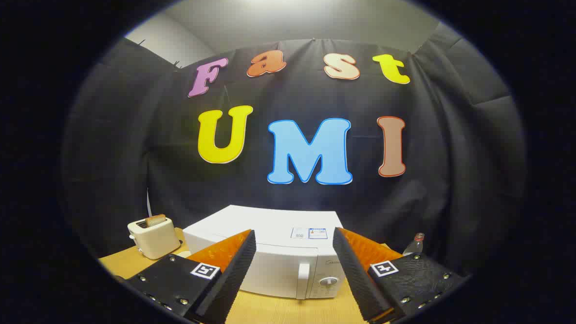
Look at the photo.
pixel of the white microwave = (270, 250)
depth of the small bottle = 296 mm
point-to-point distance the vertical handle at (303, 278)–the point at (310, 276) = 35 mm
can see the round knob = Y
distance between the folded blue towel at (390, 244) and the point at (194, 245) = No folded blue towel in this image
